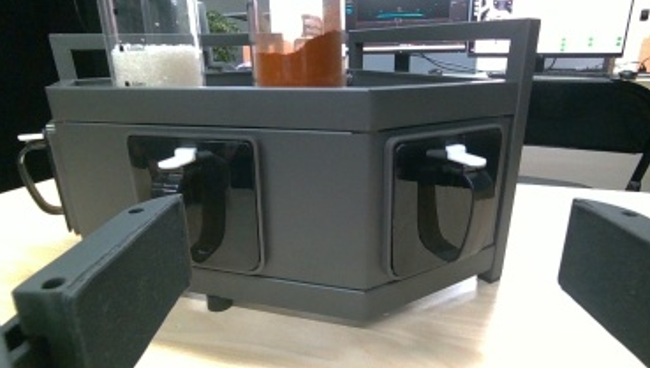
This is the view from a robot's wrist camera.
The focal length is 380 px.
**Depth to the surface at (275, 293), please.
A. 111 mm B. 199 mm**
B.

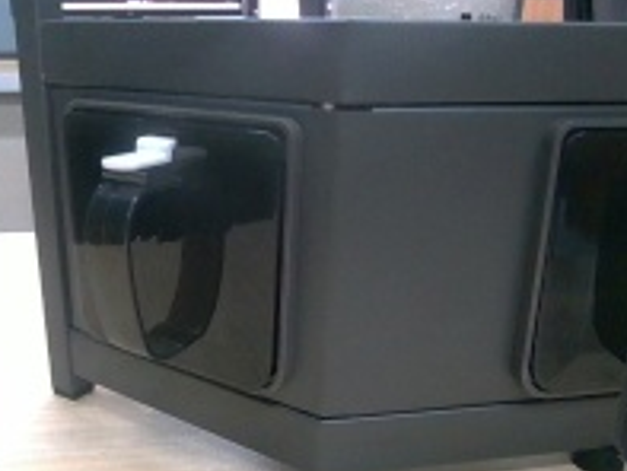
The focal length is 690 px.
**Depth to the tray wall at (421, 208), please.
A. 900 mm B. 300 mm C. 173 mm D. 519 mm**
C.

